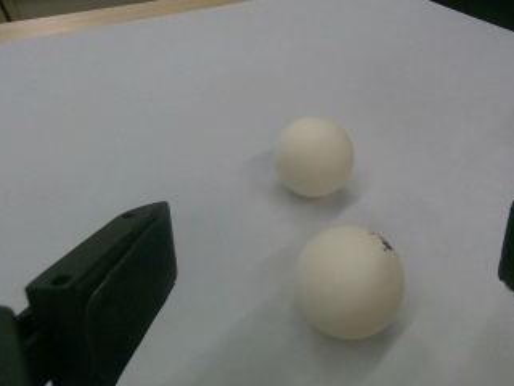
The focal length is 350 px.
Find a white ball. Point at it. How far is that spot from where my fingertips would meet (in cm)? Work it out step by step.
Where the fingertips would meet: at (332, 213), depth ≈ 11.2 cm
White ball: at (349, 269), depth ≈ 10.9 cm
Ahead = object depth - fingertip depth = 10.9 - 11.2 = -0.3 cm
Right of the fingertips ≈ 0.5 cm
Down from the fingertips ≈ 1.7 cm
Straight-line distance = √(ahead² + right² + down²) = √((-0.3)² + 0.5² + 1.7²) = 1.8 cm
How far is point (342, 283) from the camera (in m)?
0.109
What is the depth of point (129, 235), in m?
0.064
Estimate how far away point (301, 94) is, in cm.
25.0
